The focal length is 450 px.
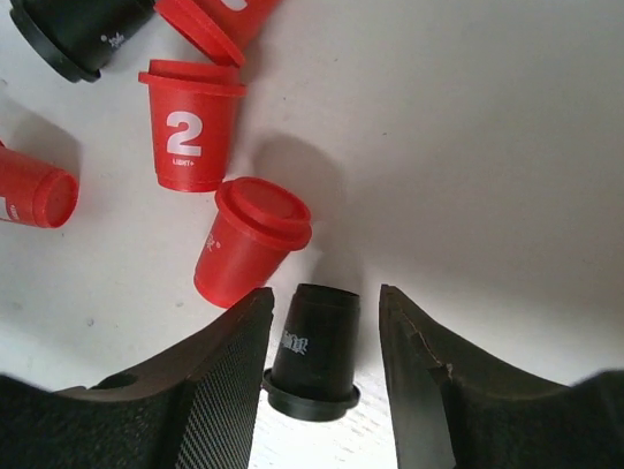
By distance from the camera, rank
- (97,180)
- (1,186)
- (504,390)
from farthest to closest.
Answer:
1. (97,180)
2. (1,186)
3. (504,390)

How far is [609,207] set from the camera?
0.150 meters

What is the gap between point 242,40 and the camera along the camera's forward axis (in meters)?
0.154

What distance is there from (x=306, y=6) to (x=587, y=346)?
0.159m

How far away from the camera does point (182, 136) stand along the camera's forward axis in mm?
153

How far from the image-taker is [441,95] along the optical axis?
15.8 centimetres

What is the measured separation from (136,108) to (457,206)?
0.132 meters

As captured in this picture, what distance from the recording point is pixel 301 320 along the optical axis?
156 millimetres

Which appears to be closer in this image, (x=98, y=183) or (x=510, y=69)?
(x=510, y=69)

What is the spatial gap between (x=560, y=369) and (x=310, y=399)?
0.302 ft

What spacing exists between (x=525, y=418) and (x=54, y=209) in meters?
0.189

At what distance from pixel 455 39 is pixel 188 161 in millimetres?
101

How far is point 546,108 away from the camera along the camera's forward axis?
0.494ft

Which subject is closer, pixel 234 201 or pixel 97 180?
pixel 234 201

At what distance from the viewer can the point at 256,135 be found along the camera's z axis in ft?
0.575

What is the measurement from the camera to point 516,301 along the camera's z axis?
0.161m

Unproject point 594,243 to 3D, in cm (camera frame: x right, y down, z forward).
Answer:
(9.8, 0.3, 15.2)

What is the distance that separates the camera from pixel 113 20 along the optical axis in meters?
0.162

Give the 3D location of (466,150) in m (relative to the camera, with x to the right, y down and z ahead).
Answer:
(0.055, -0.030, 0.158)

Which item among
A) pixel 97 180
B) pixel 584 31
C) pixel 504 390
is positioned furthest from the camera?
pixel 97 180

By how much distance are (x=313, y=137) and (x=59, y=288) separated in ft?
0.441

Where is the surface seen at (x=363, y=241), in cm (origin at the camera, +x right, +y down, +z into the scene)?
(1.9, 0.3, 17.1)

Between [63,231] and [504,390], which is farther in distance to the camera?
[63,231]
